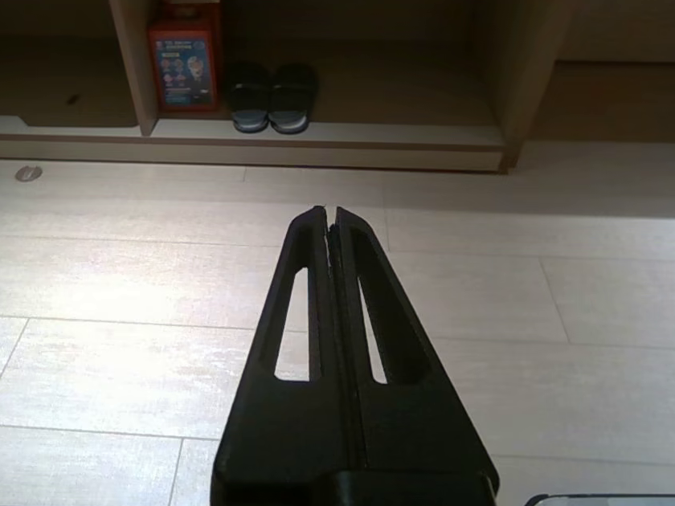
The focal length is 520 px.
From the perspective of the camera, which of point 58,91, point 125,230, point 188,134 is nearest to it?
point 125,230

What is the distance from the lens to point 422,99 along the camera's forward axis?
1.275m

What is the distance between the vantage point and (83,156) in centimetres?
115.0

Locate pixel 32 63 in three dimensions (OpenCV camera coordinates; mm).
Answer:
(-820, -511, 1314)

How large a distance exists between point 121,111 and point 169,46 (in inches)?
8.29

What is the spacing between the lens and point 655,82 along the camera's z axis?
5.013 feet

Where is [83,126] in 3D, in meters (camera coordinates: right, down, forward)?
(-0.583, -0.291, 1.137)

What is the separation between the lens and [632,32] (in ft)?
5.003

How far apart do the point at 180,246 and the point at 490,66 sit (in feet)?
2.754

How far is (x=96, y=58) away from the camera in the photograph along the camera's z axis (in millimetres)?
1345

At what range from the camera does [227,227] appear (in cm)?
104.6

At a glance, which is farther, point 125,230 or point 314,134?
point 314,134

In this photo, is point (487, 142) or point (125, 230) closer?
point (125, 230)

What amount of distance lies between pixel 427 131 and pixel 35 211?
2.846 ft

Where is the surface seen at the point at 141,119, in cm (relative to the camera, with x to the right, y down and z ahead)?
(-42.6, -29.2, 109.3)

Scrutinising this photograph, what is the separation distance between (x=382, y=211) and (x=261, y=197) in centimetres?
25.7

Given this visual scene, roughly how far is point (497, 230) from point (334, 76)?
573mm

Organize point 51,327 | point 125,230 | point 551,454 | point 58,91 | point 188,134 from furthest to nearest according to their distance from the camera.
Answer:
point 58,91 → point 188,134 → point 125,230 → point 51,327 → point 551,454

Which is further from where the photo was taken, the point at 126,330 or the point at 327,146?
the point at 327,146

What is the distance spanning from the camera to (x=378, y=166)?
119.4cm

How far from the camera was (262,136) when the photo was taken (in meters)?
1.140

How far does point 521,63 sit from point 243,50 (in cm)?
72.4

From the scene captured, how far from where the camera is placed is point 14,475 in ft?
2.241
